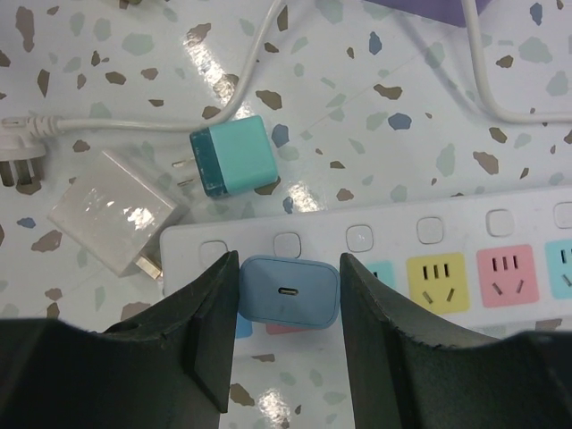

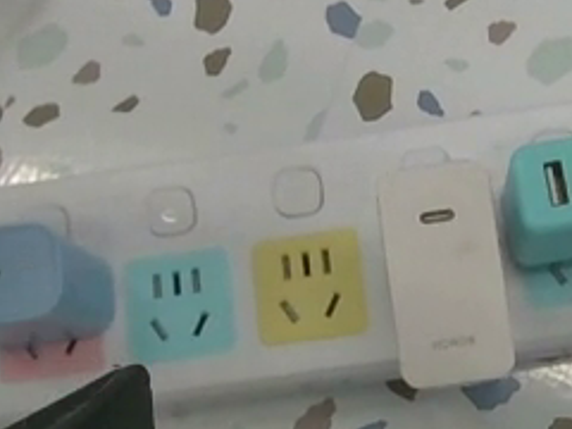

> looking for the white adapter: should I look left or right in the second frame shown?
Right
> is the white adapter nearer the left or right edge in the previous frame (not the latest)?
Left
